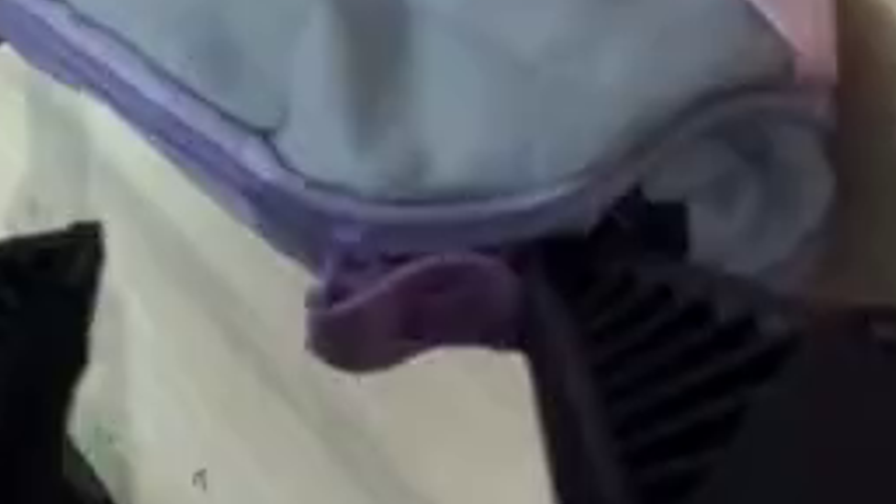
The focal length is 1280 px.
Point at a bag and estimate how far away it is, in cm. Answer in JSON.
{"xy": [442, 47], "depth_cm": 21.8}
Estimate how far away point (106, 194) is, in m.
0.49
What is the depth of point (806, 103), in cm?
21.9
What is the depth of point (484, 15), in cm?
22.1
